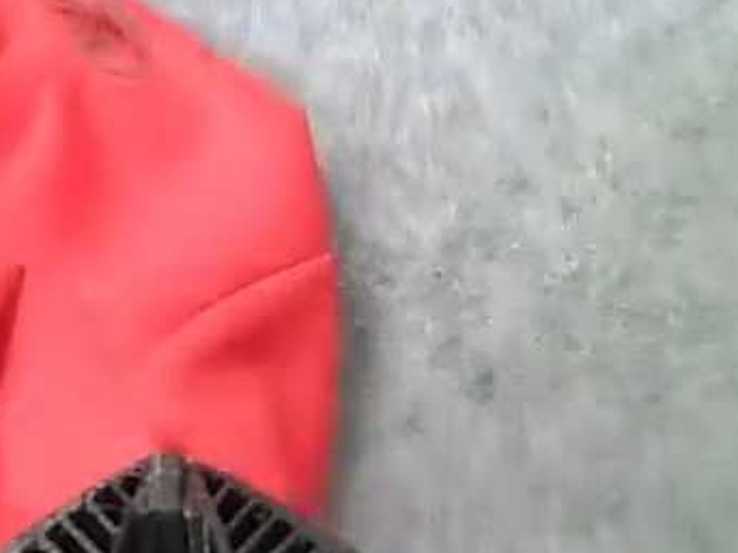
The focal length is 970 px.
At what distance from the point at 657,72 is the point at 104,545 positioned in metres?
0.185

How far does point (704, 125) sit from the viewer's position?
24.0cm

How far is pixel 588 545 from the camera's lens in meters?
0.206

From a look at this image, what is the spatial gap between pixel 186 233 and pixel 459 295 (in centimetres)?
6.4

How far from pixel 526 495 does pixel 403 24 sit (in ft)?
0.381

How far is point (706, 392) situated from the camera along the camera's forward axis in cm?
21.7

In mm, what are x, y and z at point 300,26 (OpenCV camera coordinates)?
(-17, -61, 242)

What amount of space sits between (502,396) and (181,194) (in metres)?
0.082

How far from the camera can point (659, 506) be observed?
0.209 metres

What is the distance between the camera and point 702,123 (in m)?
0.240

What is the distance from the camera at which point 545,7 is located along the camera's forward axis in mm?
248

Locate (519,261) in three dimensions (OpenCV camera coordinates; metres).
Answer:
(0.034, -0.003, 0.226)

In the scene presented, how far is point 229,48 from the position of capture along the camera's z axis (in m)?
0.240

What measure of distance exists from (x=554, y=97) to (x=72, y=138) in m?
0.113

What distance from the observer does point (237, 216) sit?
7.83 inches

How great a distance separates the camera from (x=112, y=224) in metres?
0.204

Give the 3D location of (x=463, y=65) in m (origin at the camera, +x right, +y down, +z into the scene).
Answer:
(0.022, -0.050, 0.242)
